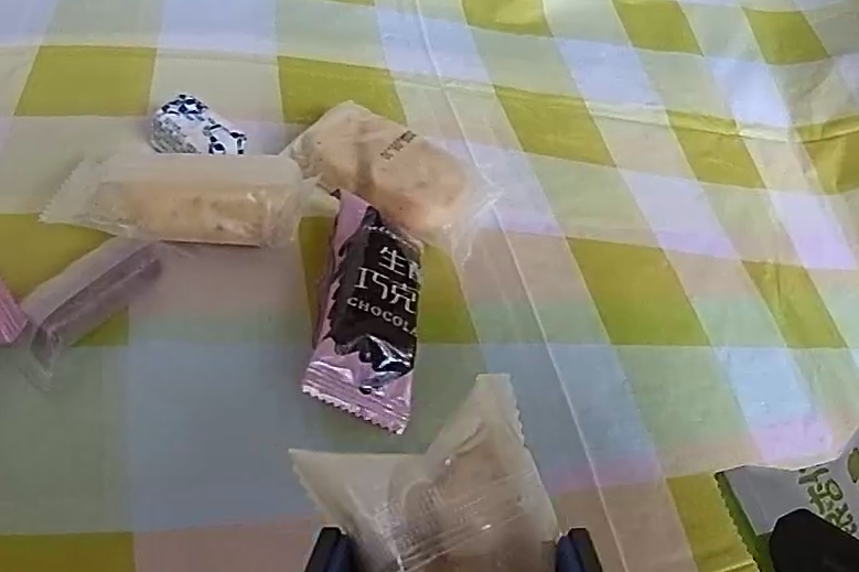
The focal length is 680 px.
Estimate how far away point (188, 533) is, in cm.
15.9
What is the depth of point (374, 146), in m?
0.239
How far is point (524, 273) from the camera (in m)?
0.255
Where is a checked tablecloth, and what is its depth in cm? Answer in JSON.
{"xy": [564, 14], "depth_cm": 38.2}
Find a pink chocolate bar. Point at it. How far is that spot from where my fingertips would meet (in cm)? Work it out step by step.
Where the fingertips would meet: pixel (454, 559), depth ≈ 13.1 cm
Pink chocolate bar: pixel (366, 316), depth ≈ 18.7 cm
Forward = object depth − fingertip depth = 18.7 − 13.1 = 5.6 cm
Right of the fingertips ≈ -2.4 cm
Down from the fingertips ≈ -5.3 cm
Total distance = √(forward² + right² + down²) = √(5.6² + (-2.4)² + (-5.3)²) = 8.1 cm
